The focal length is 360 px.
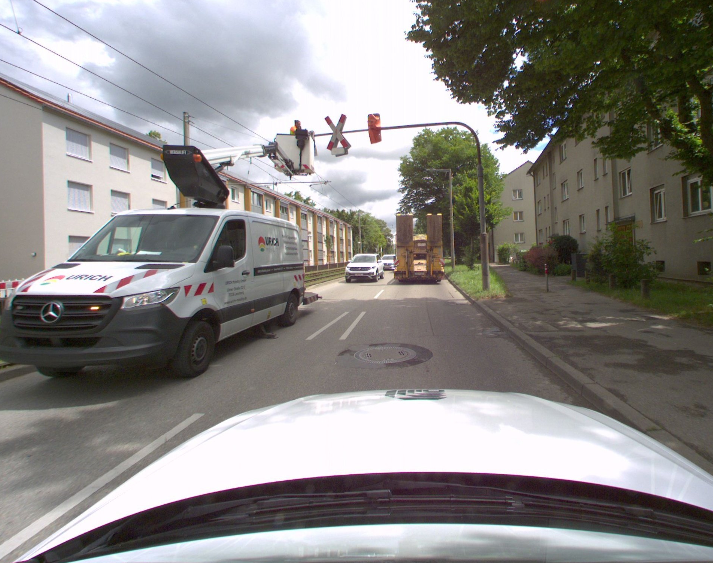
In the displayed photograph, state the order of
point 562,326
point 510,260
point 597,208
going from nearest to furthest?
point 562,326 → point 597,208 → point 510,260

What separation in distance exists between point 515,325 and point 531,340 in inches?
46.1

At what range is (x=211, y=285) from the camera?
5437 mm

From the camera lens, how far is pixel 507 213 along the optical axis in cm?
3668

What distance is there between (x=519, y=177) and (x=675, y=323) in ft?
131

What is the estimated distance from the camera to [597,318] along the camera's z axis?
671 centimetres

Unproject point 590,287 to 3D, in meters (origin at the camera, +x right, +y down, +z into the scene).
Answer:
(7.53, 0.21, 10.79)

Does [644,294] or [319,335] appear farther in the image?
[644,294]

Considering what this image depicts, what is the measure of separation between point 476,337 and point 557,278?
11.5 metres

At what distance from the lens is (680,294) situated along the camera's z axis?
7.86m

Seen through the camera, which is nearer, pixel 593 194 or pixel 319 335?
pixel 319 335

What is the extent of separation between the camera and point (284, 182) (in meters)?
21.5

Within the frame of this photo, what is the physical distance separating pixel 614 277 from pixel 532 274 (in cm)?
824

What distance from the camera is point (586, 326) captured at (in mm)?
6213

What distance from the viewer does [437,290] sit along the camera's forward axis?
14906mm

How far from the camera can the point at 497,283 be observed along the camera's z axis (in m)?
13.5

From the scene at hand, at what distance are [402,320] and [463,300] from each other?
3839 millimetres

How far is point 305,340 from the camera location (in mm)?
6719

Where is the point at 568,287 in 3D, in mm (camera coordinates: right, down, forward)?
(7332, 245, 11709)

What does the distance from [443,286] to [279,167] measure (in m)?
8.83

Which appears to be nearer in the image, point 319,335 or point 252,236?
point 252,236

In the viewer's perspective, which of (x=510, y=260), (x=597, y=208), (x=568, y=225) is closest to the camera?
(x=597, y=208)

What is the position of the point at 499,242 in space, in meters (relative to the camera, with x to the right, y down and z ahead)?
(17.31, -4.70, 41.89)
